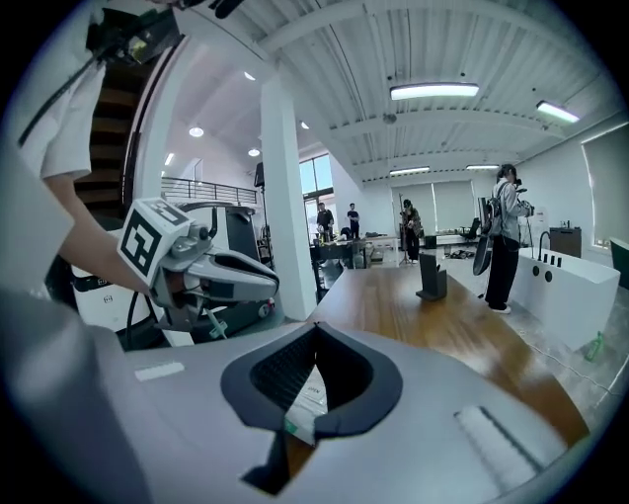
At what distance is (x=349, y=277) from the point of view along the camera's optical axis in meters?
0.829

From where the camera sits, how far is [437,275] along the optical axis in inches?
16.62

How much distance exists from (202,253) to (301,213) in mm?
1062

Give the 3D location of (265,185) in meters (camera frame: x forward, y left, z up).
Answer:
(1.122, 0.403, 0.542)

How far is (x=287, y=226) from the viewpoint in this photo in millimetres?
1090

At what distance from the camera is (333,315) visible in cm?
46.0

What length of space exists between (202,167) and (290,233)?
21.335 ft

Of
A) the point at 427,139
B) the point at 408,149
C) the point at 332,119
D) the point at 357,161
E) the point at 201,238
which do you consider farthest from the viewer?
the point at 357,161

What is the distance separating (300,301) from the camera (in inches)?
45.33

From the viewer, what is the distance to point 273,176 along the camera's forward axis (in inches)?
42.40

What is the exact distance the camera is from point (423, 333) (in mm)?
296

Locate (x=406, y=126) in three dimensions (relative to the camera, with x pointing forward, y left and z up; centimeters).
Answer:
(202.8, -172.1, 235.3)

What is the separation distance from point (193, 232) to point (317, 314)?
1.423ft

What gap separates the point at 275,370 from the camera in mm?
66

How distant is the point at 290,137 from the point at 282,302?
1411 mm

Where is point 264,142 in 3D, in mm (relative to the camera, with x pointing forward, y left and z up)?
(1066, 431, 927)

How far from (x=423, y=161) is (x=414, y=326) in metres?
4.767

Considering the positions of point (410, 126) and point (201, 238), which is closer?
point (201, 238)

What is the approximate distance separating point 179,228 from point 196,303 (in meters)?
0.087

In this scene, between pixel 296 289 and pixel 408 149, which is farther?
pixel 408 149

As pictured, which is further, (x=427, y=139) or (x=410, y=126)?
(x=427, y=139)

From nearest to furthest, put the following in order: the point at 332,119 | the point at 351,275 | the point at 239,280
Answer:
1. the point at 239,280
2. the point at 351,275
3. the point at 332,119

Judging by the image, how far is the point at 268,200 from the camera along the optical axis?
1129 millimetres
